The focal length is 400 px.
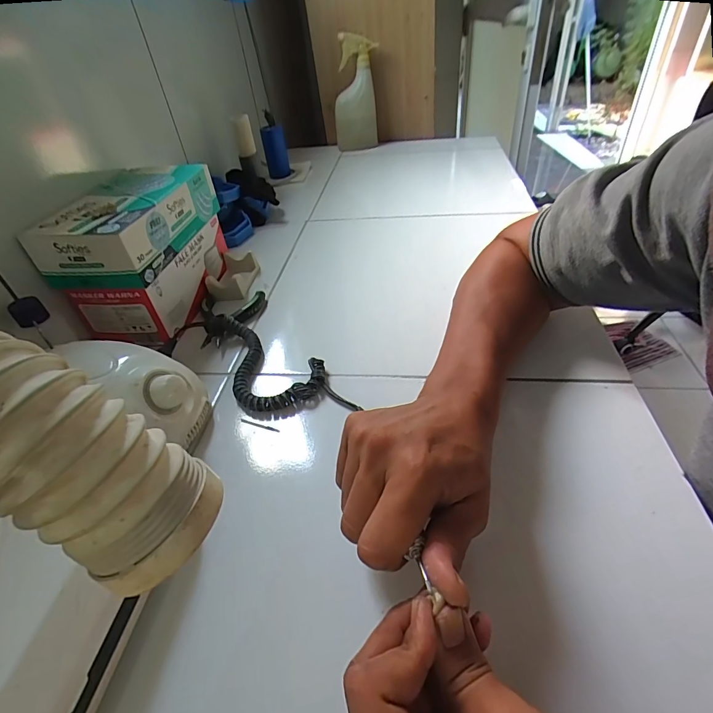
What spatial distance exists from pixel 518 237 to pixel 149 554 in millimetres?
409

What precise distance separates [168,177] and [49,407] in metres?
0.47

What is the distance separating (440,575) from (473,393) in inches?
5.29

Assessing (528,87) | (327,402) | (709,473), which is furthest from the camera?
(528,87)

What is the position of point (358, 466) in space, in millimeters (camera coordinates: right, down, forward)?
(1, 67, 241)

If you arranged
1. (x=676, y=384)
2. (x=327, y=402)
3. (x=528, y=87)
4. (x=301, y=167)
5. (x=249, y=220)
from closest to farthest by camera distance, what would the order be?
(x=327, y=402), (x=249, y=220), (x=301, y=167), (x=528, y=87), (x=676, y=384)

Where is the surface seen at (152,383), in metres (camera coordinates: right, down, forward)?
(-0.171, 0.022, 0.334)

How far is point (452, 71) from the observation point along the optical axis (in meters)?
1.74

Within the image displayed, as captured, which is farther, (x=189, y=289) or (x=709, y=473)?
(x=189, y=289)

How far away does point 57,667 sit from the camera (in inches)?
7.73

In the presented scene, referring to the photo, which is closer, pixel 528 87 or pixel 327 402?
pixel 327 402

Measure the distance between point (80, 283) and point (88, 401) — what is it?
33.7 cm

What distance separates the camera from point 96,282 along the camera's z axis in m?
0.42

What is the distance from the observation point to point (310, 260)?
2.596 feet

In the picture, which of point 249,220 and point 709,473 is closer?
point 709,473

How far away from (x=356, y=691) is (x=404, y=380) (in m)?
0.27

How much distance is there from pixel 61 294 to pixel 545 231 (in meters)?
0.51

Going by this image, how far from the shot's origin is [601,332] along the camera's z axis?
41.5 cm

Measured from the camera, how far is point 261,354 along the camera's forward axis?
0.45m

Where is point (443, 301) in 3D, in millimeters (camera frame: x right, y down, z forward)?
(240, -153, 1102)

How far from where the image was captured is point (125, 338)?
47.3cm

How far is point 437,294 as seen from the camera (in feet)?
3.51

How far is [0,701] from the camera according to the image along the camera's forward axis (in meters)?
0.18
